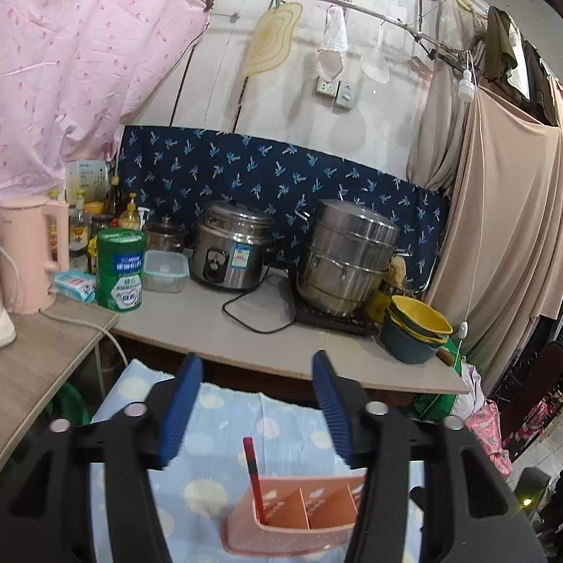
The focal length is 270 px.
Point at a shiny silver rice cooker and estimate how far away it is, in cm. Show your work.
Position in the image: (230, 251)
Edges: (196, 239), (265, 256)
Size in the image = sqrt((265 - 196)^2 + (256 - 239)^2) = 71 px
Actual size ≈ 22.1 cm
Depth = focal length * actual size / size in the image = 270 * 22.1 / 71 = 84.0 cm
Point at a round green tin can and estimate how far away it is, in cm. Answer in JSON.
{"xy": [121, 270], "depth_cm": 56.6}
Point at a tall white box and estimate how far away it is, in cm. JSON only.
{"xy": [86, 179], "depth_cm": 81.4}
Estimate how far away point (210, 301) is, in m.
0.786
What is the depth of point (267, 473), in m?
0.349
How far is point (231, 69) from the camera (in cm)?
89.1
